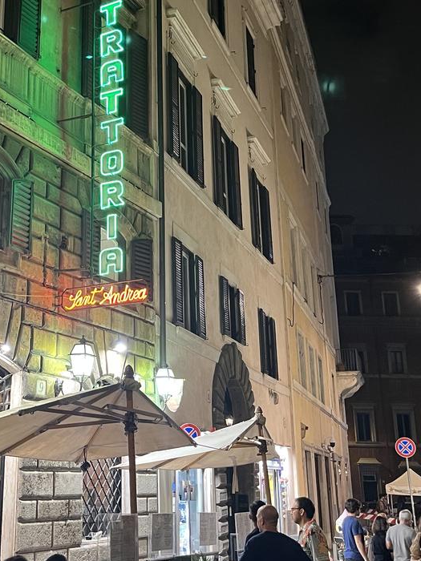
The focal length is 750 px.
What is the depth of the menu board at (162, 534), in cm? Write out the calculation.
Edges: (162, 513), (162, 551)
Actual size ≈ 40.1 cm
Size in the image = 551 − 513 = 38 px
Distance = focal length × actual size ÷ size in the image = 750 × 40.1 ÷ 38 = 791.4 cm
